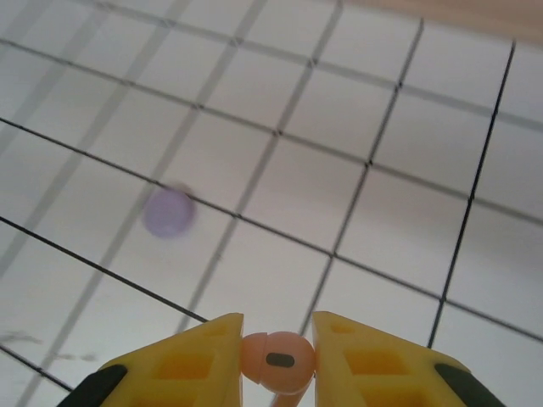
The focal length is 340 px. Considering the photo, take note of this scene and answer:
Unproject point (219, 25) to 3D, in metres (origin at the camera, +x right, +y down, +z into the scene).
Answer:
(-0.065, -0.229, 0.418)

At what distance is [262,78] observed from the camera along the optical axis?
15.08 inches

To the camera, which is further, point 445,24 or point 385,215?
point 445,24

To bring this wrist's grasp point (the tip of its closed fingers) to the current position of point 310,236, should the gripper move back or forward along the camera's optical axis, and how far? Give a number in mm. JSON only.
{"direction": "forward", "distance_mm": 223}

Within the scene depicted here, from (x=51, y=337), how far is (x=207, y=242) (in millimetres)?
167

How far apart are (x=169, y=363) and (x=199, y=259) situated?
254 millimetres

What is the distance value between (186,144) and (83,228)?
136 millimetres

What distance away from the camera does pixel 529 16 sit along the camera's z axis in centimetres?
36.1

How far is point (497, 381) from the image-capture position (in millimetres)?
261

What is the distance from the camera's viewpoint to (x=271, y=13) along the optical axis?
0.416 meters

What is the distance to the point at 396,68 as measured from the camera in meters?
0.370

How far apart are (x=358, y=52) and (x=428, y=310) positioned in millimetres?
285

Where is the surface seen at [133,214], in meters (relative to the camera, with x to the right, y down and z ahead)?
(-0.140, 0.008, 0.341)

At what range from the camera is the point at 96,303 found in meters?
0.314

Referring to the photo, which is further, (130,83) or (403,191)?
(130,83)

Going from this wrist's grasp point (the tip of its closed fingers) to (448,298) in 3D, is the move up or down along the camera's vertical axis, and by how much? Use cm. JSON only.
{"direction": "down", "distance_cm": 4.4}

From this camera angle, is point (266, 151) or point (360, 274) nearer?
point (360, 274)

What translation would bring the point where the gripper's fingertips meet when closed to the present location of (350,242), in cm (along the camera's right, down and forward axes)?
(7.2, -0.2, 21.7)

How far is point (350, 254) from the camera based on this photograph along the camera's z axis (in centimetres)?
30.6

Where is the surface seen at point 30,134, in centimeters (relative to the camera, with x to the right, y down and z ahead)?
(-28.2, -8.5, 38.9)

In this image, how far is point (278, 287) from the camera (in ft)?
0.993

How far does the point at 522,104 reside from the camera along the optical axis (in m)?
0.340

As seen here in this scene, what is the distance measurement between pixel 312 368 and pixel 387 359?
24 mm

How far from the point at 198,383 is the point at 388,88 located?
371 mm

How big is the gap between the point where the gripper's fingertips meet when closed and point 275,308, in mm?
211

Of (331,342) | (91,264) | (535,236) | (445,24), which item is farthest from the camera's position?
(445,24)

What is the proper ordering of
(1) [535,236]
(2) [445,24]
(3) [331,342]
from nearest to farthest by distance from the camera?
(3) [331,342] → (1) [535,236] → (2) [445,24]
